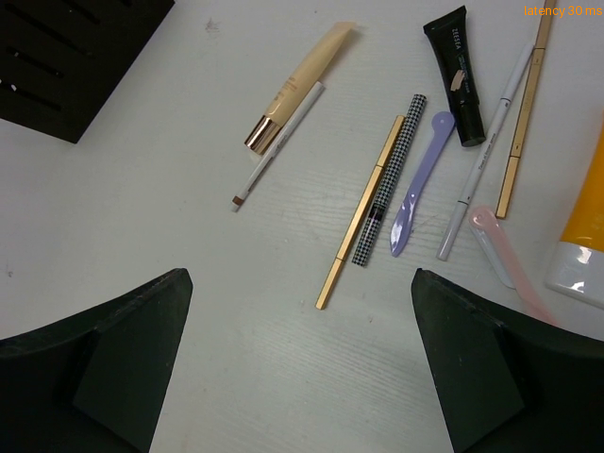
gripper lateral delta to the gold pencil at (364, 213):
46 millimetres to the right
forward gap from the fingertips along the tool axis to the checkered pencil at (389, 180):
113 millimetres
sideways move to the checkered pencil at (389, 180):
62 millimetres to the right
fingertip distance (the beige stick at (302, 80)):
194 millimetres
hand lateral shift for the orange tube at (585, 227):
160 millimetres to the right
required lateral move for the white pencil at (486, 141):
Right
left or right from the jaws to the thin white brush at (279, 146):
Left
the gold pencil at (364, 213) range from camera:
268 millimetres
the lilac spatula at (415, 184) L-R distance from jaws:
80 millimetres to the right
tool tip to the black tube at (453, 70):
188 millimetres
